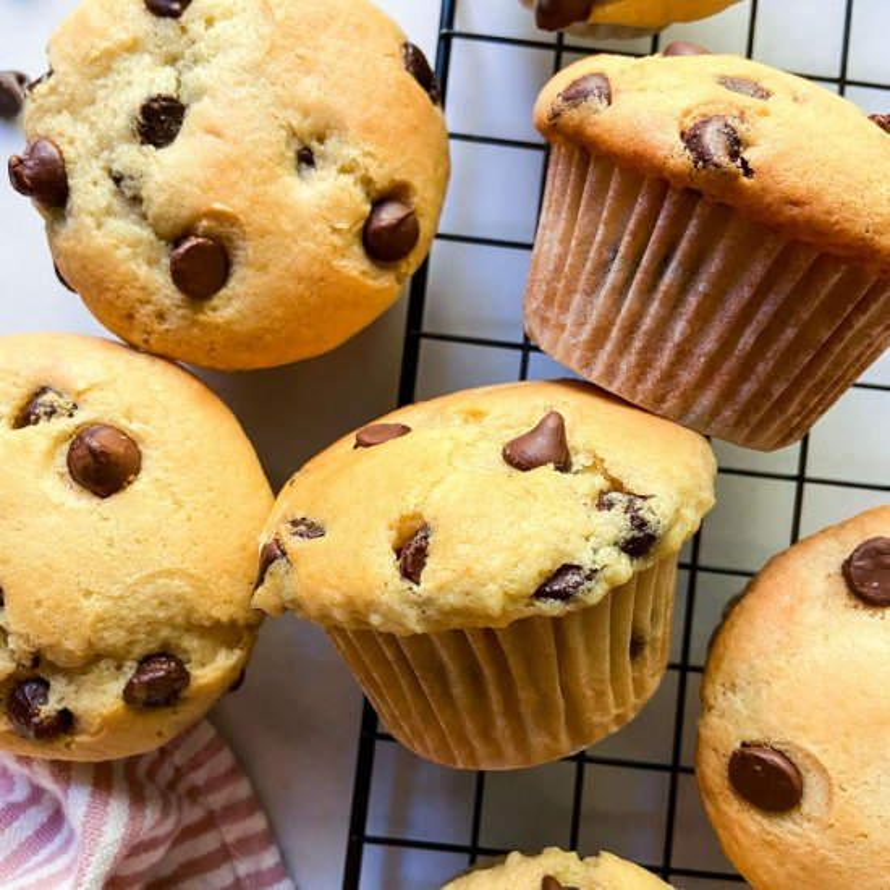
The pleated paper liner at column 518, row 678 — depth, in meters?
about 0.257 m
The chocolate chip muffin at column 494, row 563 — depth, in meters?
about 0.238 m
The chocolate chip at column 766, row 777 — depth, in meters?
about 0.262 m
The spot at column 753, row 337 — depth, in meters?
about 0.264 m
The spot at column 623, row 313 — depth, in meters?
about 0.269 m
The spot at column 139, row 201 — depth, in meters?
about 0.272 m
